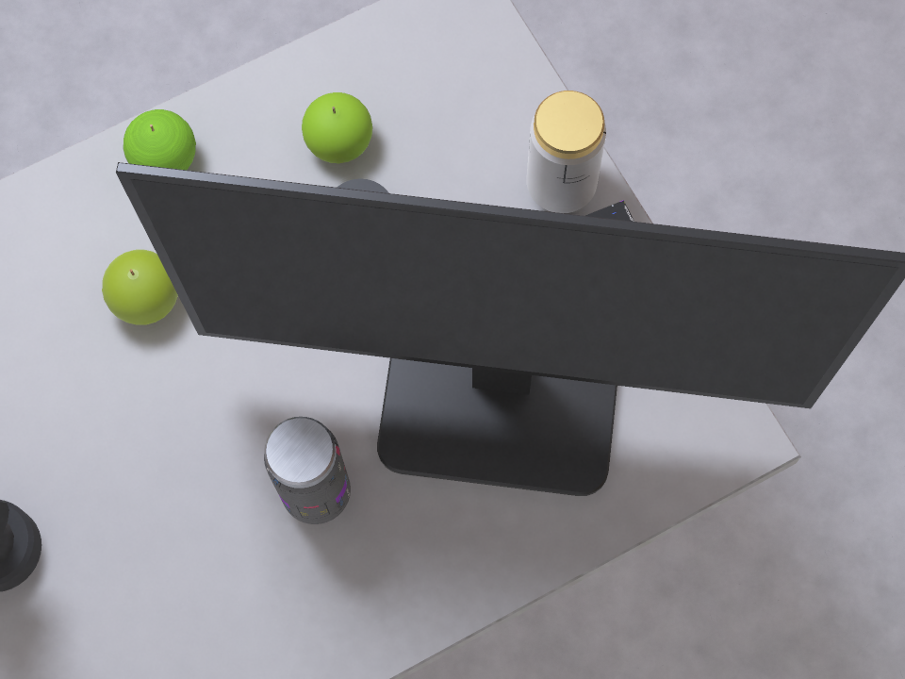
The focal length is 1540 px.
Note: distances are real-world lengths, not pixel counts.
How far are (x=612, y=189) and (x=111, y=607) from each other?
0.634m

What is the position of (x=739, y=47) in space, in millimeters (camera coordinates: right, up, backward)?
(452, 459, -2422)

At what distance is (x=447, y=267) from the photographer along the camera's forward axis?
1160mm

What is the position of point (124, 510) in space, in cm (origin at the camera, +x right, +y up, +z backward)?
(-30.8, -16.1, -144.7)

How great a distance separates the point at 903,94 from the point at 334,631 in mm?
1429

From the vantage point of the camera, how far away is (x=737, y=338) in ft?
4.006

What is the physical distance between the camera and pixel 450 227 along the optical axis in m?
1.088

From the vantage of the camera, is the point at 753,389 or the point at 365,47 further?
the point at 365,47

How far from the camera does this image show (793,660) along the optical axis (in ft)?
6.918

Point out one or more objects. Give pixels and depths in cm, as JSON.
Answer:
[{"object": "jar", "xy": [566, 151], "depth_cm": 141.4}]

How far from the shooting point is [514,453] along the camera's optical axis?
4.757 ft

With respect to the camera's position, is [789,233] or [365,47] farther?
[789,233]

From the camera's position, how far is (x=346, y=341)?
1.358 metres

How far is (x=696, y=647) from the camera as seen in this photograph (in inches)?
83.31

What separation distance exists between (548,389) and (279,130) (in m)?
0.390

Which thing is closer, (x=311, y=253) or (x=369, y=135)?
(x=311, y=253)

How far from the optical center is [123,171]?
107.4 cm

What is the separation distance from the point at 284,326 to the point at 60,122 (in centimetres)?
119.6
